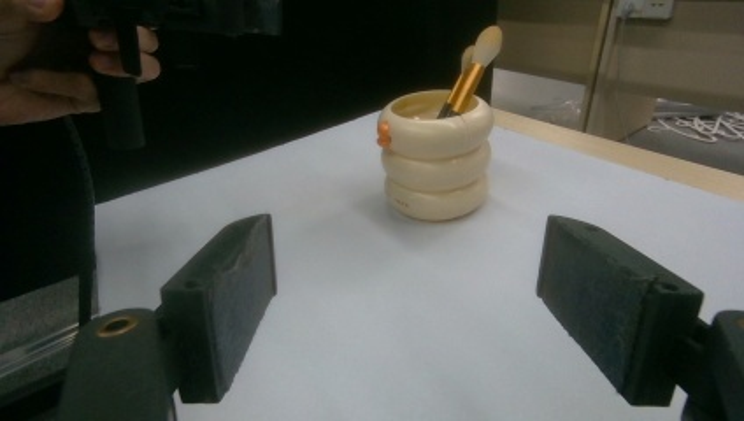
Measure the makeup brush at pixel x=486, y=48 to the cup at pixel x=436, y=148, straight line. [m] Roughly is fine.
0.11 m
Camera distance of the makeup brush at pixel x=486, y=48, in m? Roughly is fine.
0.33 m
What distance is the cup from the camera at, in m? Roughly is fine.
0.31 m
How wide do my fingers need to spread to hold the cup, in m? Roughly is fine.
0.10 m
